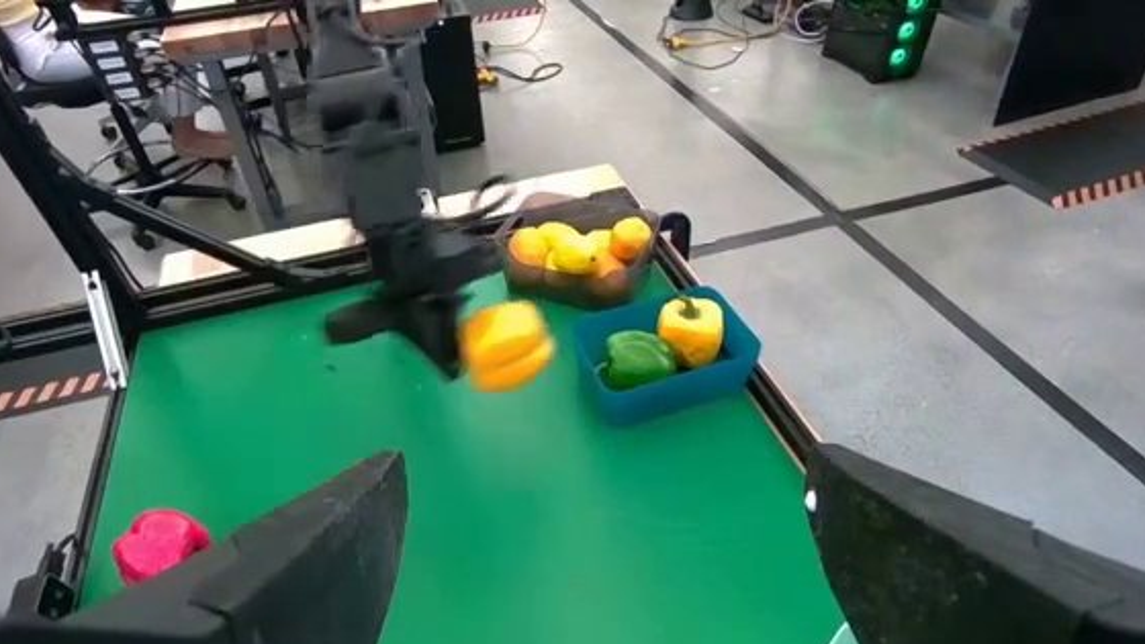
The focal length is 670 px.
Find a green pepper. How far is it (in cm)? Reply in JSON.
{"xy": [643, 358], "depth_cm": 70.7}
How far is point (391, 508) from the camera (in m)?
0.10
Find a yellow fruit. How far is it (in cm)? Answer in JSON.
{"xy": [632, 234], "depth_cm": 82.8}
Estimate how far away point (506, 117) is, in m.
3.19
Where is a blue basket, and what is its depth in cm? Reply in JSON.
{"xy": [702, 385], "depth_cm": 72.2}
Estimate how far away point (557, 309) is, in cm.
88.9
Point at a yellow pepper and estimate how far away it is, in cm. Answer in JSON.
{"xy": [692, 315], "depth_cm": 74.4}
